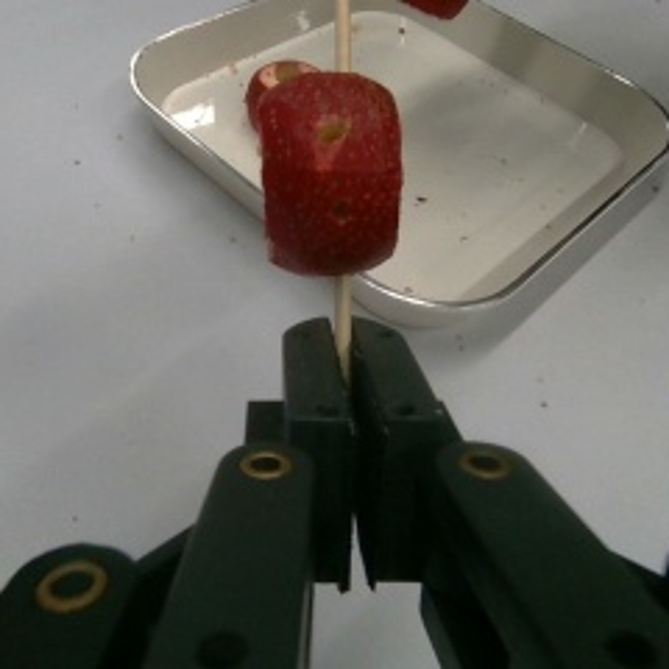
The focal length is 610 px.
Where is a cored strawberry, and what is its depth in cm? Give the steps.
Pixel: (327, 118)
Edges: (328, 73), (328, 274)
Apparent size = 274 - 73 = 201 px
Physical size ≈ 2.5 cm
Distance from the camera = focal length × physical size / apparent size = 610 × 2.5 / 201 = 7.6 cm
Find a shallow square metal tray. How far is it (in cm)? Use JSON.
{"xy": [536, 137], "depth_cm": 22.5}
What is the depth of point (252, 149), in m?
0.207
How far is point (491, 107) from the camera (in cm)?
23.3
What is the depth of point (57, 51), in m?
0.236
